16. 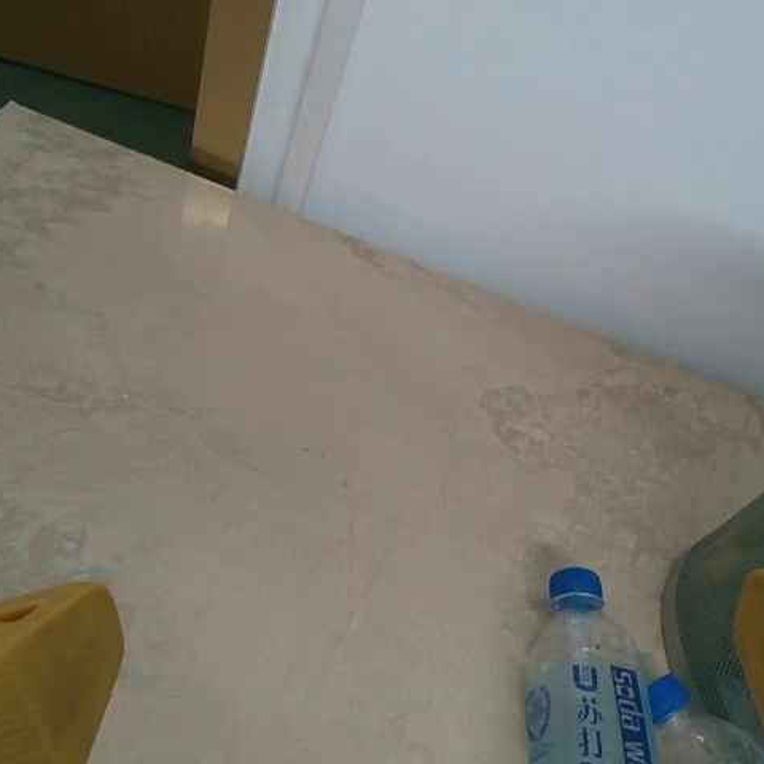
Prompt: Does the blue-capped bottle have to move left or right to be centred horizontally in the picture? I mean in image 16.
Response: Left.

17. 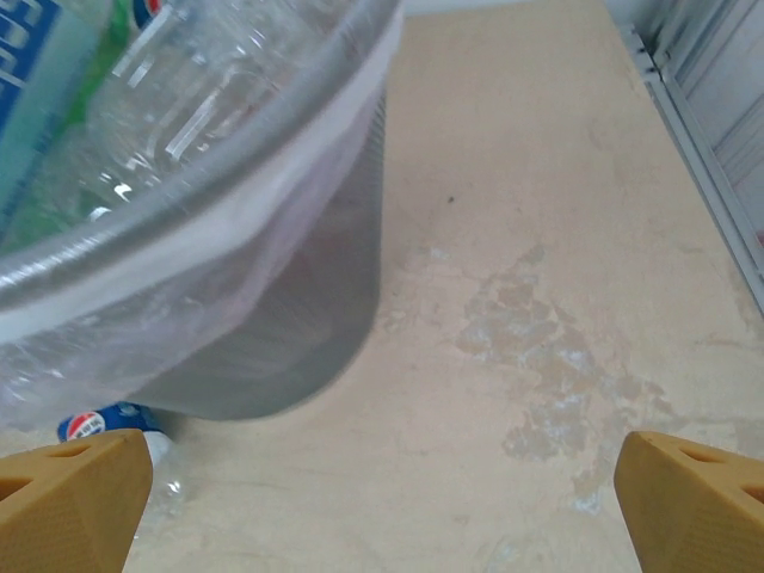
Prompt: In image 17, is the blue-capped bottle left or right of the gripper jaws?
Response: Left.

